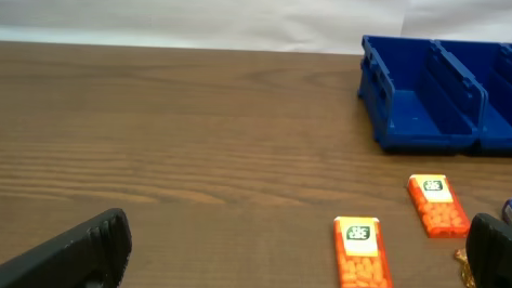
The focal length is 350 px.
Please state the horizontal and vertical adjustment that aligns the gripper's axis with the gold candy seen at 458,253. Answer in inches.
Right 5.2 inches and down 6.6 inches.
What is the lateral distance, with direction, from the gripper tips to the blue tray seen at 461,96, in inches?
Right 6.8 inches.
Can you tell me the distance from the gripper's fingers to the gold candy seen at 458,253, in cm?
Approx. 25.6 centimetres.
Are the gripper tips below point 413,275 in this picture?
No.
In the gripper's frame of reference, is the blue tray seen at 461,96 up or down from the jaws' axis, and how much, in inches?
Down 3.7 inches.
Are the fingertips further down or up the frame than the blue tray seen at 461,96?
Down.
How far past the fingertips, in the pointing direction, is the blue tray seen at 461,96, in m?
Approx. 0.297 metres.
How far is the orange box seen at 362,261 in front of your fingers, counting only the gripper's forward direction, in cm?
Approx. 11.9 centimetres.
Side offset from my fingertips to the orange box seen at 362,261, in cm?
Right 4.7 centimetres.
